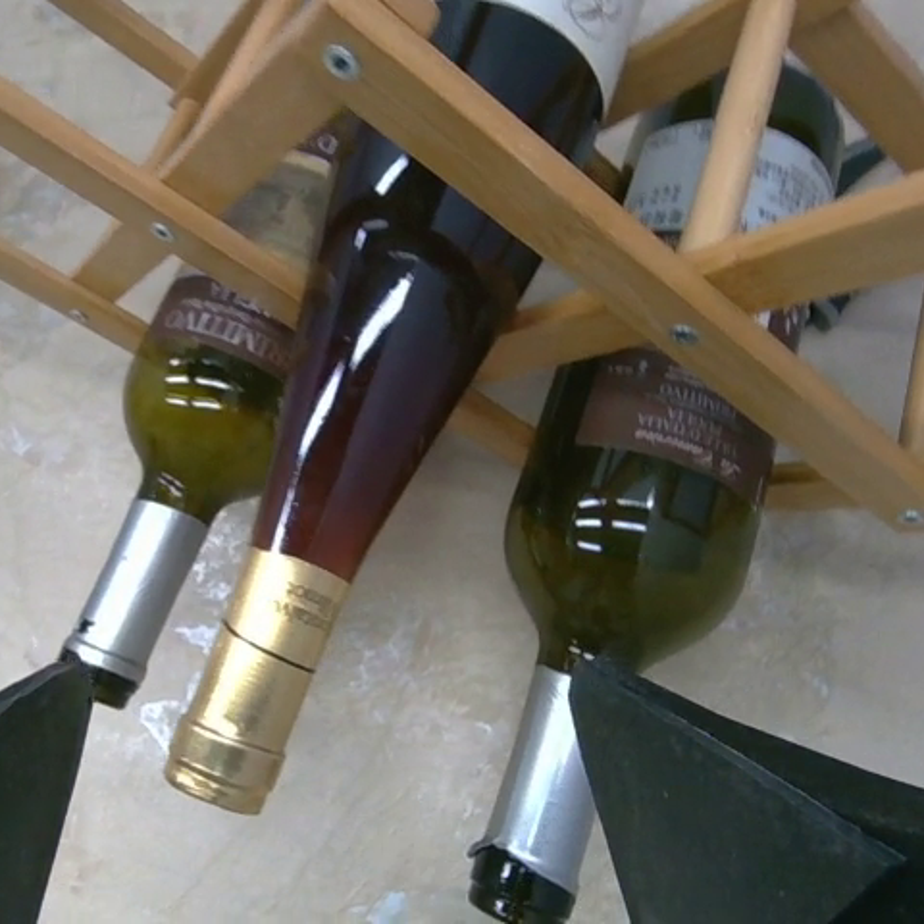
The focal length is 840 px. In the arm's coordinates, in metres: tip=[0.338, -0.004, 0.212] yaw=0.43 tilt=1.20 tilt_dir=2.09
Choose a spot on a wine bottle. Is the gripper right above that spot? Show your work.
Wine bottle: pixel (205, 380)
Where the gripper would land: (442, 786)
Offset right in the picture: about -0.063 m
Offset up in the picture: about 0.122 m
Picture right, in the arm's axes = (cos(yaw), sin(yaw)) = (cos(0.43), sin(0.43)) = (0.909, 0.417)
Picture up, in the arm's axes = (-sin(yaw), cos(yaw)) = (-0.417, 0.909)
Move = offset right * picture right + offset up * picture up = -0.063 * (0.909, 0.417) + 0.122 * (-0.417, 0.909) = (-0.108, 0.085) m
Target = tip + move = (0.338, -0.004) + (-0.108, 0.085) = (0.230, 0.081) m
Length of the move = sqrt((-0.108)^2 + 0.085^2) = 0.137 m
Lined up (within 0.02 m)? 0.137 >= 0.02, so no
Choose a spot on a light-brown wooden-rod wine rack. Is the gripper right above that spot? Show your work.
Light-brown wooden-rod wine rack: pixel (312, 58)
Where the gripper would land: (442, 786)
Offset right in the picture: about 0.004 m
Offset up in the picture: about 0.115 m
Picture right, in the arm's axes = (cos(yaw), sin(yaw)) = (cos(0.43), sin(0.43)) = (0.909, 0.417)
Picture up, in the arm's axes = (-sin(yaw), cos(yaw)) = (-0.417, 0.909)
Move = offset right * picture right + offset up * picture up = 0.004 * (0.909, 0.417) + 0.115 * (-0.417, 0.909) = (-0.044, 0.106) m
Target = tip + move = (0.338, -0.004) + (-0.044, 0.106) = (0.294, 0.102) m
Length of the move = sqrt((-0.044)^2 + 0.106^2) = 0.115 m
Lined up (within 0.02 m)? 0.115 >= 0.02, so no
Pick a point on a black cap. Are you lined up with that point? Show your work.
Black cap: pixel (114, 688)
Where the gripper would land: (442, 786)
Offset right in the picture: about -0.097 m
Offset up in the picture: about 0.025 m
Picture right, in the arm's axes = (cos(yaw), sin(yaw)) = (cos(0.43), sin(0.43)) = (0.909, 0.417)
Picture up, in the arm's axes = (-sin(yaw), cos(yaw)) = (-0.417, 0.909)
Move = offset right * picture right + offset up * picture up = -0.097 * (0.909, 0.417) + 0.025 * (-0.417, 0.909) = (-0.099, -0.018) m
Target = tip + move = (0.338, -0.004) + (-0.099, -0.018) = (0.239, -0.022) m
Length of the move = sqrt((-0.099)^2 + (-0.018)^2) = 0.101 m
Lined up (within 0.02 m)? 0.101 >= 0.02, so no
